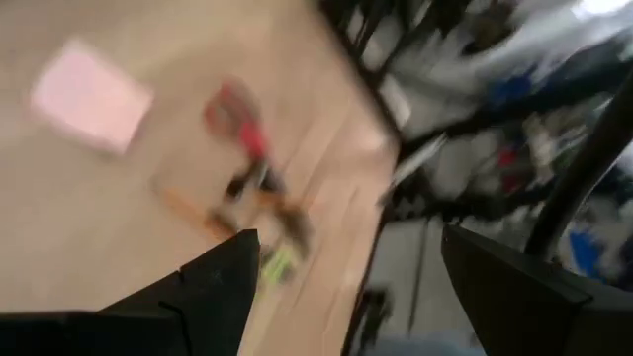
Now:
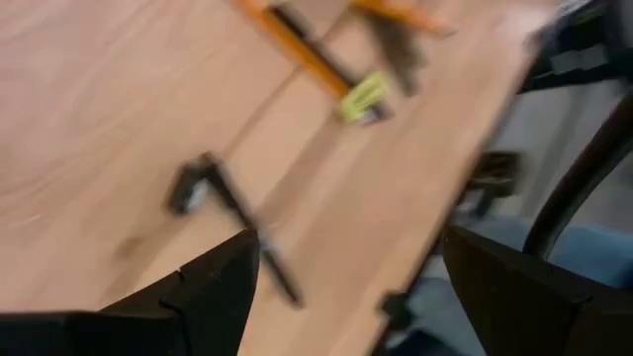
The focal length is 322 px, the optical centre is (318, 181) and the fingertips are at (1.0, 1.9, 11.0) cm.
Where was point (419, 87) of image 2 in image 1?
[311, 250]
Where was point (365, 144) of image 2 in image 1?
[280, 298]
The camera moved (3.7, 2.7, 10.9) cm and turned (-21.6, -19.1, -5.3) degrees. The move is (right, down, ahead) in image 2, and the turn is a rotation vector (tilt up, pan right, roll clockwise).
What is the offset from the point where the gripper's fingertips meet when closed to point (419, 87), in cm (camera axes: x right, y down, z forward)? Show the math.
Same point in image 1: (311, 250)
Lens distortion: small
With the camera's turn undone = (311, 250) rotated by (21.6, 19.1, 5.3) degrees = (422, 131)
Parallax in y = 131 − 87 = 44 px
Pixels from centre = 131 − 181 = -50 px
Depth = (focal length × move down − pixels from centre × move ahead) / parallax = (322 × 2.7 − (-50) × 10.9) / 44 = (869.4 − (-545)) / 44 = 1414.4 / 44 = 32.1 cm
Right of the camera = (x − centre x) × depth / focal length = (419 − 318) × 32.1 / 322 = 10.1 cm
Down from the camera = (y − centre y) × depth / focal length = (87 − 181) × 32.1 / 322 = -9.4 cm
Offset = (right, down, depth) − fingertips = (10.1, -9.4, 32.1) − (1.0, 1.9, 11.0) = (9.1, -11.3, 21.1) cm
Between the fingers? no
